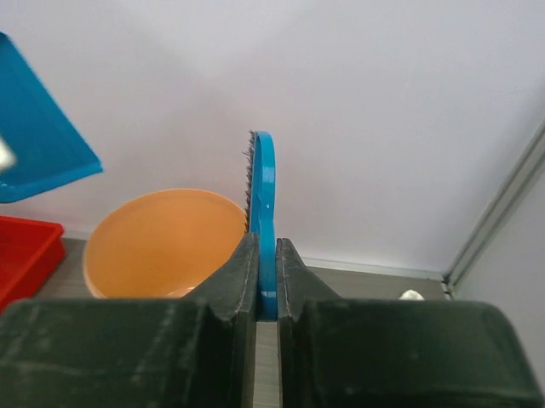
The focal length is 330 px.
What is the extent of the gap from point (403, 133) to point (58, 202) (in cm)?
74.1

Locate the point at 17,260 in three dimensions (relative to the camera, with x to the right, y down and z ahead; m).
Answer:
(-0.557, 0.124, 0.717)

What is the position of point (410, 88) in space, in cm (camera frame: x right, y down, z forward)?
(21.7, -18.4, 52.8)

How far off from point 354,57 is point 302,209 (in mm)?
309

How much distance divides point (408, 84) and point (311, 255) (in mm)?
420

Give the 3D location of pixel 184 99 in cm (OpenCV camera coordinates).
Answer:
(-15.3, -18.0, 57.0)

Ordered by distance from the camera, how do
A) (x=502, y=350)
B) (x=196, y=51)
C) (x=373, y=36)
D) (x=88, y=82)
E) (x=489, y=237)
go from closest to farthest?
(x=502, y=350), (x=373, y=36), (x=196, y=51), (x=88, y=82), (x=489, y=237)

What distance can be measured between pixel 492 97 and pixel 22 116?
0.617m

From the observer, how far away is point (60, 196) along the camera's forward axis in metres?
0.733

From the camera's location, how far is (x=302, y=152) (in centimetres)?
61.5

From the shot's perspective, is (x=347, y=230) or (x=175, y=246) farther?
(x=347, y=230)

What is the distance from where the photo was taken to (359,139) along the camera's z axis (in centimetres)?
59.0

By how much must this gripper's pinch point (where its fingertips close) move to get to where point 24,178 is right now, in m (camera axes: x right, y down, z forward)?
(-0.206, -0.039, 0.127)

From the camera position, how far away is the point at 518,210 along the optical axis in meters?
0.575

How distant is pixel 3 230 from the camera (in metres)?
0.707

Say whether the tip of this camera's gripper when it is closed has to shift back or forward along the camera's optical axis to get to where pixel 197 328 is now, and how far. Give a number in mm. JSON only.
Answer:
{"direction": "back", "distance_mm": 107}

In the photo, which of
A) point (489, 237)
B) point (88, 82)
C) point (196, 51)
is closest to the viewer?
point (196, 51)

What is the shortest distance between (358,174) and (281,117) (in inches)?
7.28

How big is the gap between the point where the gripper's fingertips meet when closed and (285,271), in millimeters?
48

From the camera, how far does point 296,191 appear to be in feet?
2.197

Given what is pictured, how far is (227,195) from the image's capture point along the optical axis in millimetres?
692

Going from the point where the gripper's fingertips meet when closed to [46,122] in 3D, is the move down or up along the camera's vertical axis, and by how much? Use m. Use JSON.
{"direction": "up", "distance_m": 0.086}

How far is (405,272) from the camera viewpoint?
30.07 inches

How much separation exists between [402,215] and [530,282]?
23.7cm

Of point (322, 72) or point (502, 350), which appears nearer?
point (502, 350)

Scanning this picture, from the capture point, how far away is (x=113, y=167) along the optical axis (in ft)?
2.199
